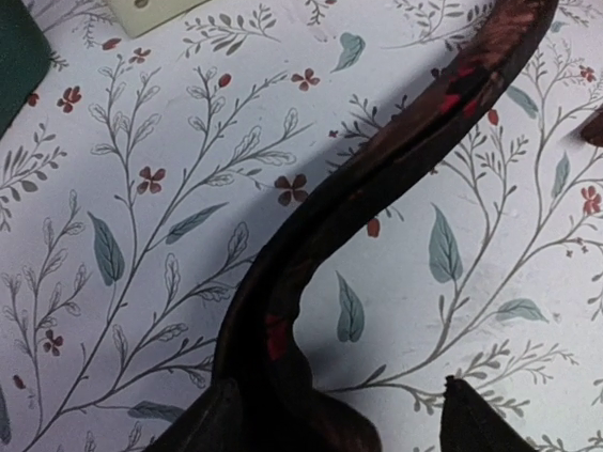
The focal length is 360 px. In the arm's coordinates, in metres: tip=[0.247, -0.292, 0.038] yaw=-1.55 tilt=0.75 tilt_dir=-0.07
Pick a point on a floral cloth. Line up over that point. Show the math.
Floral cloth: pixel (521, 275)
Spot straight below the gripper: (332, 380)
Gap right in the image ~ 0.080 m
Gap up in the image ~ 0.039 m
Image right, in the arm's axes = (cos(yaw), sin(yaw)) = (cos(-1.55), sin(-1.55)) = (0.021, -1.000)
Image up, in the arm's axes = (-sin(yaw), cos(yaw)) = (1.000, 0.021)
Move = gap right * image right + gap up * image up = 0.080 * (0.021, -1.000) + 0.039 * (1.000, 0.021) = (0.041, -0.079) m
Goal = tip + move = (0.247, -0.292) + (0.041, -0.079) = (0.288, -0.371) m
Length of the move = sqrt(0.041**2 + (-0.079)**2) = 0.089 m
Lined up already (within 0.02 m)? 0.089 >= 0.02, so no
